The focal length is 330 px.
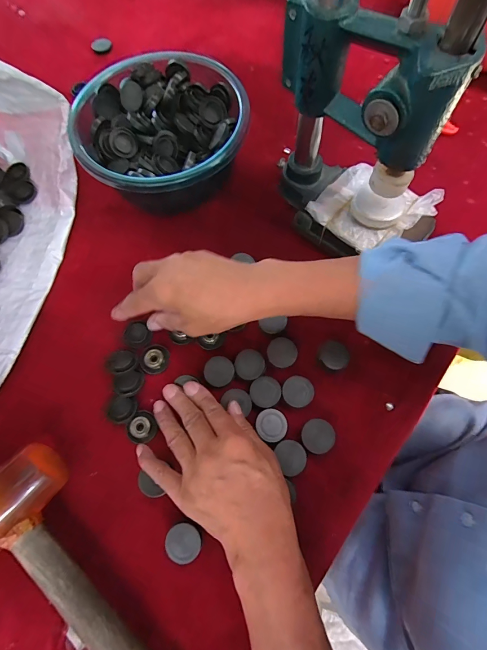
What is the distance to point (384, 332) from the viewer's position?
0.290 metres

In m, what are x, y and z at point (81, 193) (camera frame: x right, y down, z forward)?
(-0.210, -0.170, 0.427)

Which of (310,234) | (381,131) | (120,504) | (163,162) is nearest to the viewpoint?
(381,131)

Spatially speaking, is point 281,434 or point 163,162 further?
point 163,162

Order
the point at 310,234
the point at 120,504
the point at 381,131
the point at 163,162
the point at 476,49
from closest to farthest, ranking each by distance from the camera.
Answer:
the point at 476,49 < the point at 381,131 < the point at 120,504 < the point at 163,162 < the point at 310,234

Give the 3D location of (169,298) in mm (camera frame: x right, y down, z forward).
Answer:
(-62, -22, 276)

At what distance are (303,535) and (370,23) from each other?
0.429 meters

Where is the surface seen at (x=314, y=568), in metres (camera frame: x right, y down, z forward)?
(0.065, 0.223, 0.302)

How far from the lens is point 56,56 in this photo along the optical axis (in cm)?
52.7

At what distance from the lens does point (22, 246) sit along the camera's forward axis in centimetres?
41.3

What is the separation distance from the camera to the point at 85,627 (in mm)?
260

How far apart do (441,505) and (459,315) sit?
0.186 metres

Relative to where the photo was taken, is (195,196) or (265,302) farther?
(195,196)

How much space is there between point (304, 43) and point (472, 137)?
0.315 meters

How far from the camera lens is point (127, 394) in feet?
1.138

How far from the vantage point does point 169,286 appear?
27.5cm

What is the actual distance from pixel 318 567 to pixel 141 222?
417mm

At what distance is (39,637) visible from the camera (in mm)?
286

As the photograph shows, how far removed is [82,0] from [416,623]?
3.195 feet

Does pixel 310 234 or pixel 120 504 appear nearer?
pixel 120 504

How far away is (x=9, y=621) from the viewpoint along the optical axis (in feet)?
0.951

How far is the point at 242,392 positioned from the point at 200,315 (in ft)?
0.354

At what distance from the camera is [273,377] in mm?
344
